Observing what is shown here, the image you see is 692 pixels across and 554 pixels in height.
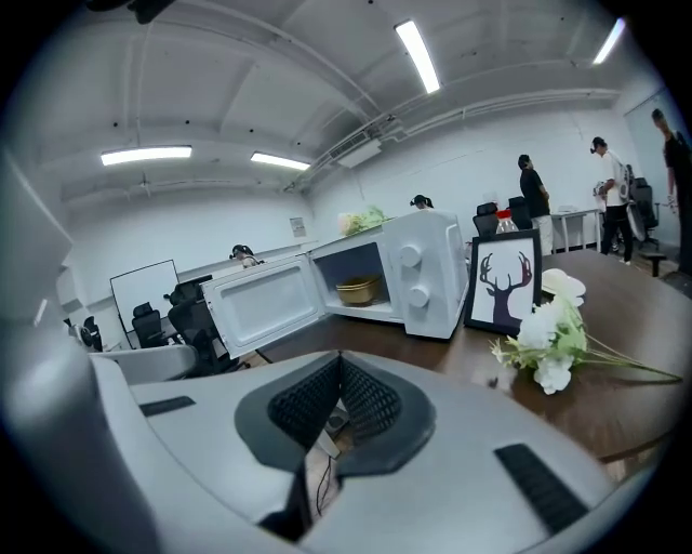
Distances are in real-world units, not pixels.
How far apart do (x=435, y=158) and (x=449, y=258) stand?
3601mm

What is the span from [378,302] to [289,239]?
413.6 cm

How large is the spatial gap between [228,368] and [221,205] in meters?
3.383

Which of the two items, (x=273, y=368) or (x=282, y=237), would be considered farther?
(x=282, y=237)

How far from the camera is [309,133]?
8.946 ft

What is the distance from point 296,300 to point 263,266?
0.529ft

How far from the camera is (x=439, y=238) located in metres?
0.252

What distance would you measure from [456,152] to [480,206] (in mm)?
1187

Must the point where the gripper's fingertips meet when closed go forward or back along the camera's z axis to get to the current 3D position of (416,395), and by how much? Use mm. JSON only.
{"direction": "back", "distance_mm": 46}

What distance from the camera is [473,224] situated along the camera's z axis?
256.3 cm

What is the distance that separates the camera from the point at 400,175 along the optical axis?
313.5cm

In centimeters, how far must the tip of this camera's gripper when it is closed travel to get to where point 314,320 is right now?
49.7

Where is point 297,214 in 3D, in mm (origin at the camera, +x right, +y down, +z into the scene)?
(-1381, -1700, 4490)

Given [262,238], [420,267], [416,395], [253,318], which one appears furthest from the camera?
[262,238]

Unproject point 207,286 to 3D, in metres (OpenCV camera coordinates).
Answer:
(-0.396, 0.037, 0.385)

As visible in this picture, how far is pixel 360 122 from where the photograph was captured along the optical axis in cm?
270.0

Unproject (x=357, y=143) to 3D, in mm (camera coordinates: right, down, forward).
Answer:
(239, -2616, 2776)

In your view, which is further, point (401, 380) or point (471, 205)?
point (471, 205)

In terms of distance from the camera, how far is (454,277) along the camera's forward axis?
0.310 m

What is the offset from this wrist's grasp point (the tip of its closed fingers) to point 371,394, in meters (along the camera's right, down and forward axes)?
(0.021, 0.013, -0.030)

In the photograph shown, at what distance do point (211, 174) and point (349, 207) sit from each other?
331.7cm

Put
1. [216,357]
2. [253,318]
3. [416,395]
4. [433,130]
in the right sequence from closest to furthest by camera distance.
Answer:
1. [416,395]
2. [253,318]
3. [216,357]
4. [433,130]

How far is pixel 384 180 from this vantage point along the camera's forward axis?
11.085 ft

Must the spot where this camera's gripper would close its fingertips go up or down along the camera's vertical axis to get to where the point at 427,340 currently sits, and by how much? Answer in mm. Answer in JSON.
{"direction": "down", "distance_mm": 88}

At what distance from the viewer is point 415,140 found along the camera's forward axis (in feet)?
8.801

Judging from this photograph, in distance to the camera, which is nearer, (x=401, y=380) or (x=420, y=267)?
(x=401, y=380)

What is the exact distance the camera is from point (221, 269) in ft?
9.357
